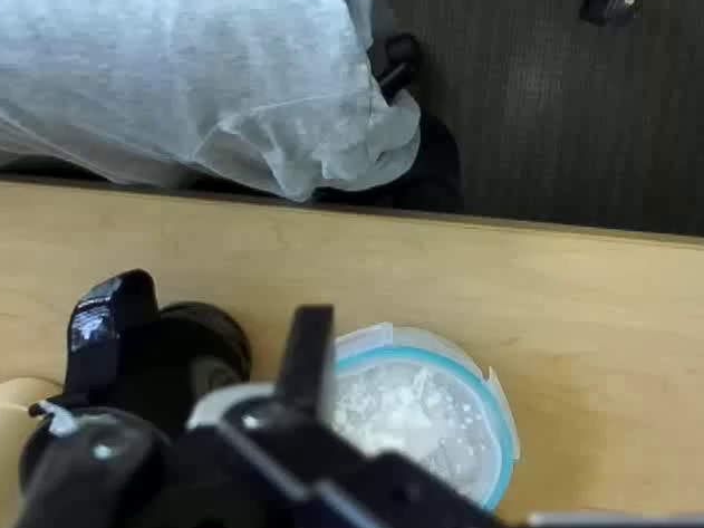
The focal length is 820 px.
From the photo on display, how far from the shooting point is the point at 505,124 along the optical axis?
4.489ft

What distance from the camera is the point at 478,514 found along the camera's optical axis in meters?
0.089

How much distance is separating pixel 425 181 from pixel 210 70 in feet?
0.896

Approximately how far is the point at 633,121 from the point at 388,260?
2.872ft

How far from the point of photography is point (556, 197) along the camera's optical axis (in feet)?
4.573

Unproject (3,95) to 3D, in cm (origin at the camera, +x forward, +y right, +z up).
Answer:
(44.9, -18.6, 9.1)

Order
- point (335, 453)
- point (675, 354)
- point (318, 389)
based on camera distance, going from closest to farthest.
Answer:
1. point (335, 453)
2. point (318, 389)
3. point (675, 354)

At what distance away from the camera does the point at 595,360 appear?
62.2 cm

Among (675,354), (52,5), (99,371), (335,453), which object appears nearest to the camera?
(335,453)

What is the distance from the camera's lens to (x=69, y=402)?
0.470 metres

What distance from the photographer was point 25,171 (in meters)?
0.654

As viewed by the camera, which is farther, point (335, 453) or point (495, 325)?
point (495, 325)

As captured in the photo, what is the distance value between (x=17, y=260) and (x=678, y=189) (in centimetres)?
108.7

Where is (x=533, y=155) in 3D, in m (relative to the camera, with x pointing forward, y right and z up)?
(1.377, 0.311, 0.185)

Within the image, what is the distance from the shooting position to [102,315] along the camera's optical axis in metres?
0.527

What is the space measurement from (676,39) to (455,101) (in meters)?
0.369

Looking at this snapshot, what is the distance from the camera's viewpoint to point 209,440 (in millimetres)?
118

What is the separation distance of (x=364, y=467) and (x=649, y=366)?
572mm

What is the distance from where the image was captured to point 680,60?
1.297 metres

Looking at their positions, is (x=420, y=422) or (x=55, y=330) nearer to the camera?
(x=420, y=422)

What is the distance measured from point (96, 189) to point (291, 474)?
1.855 feet

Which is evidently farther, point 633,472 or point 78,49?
point 633,472

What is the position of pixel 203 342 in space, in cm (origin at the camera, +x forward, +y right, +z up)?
(58.2, -10.3, -5.4)
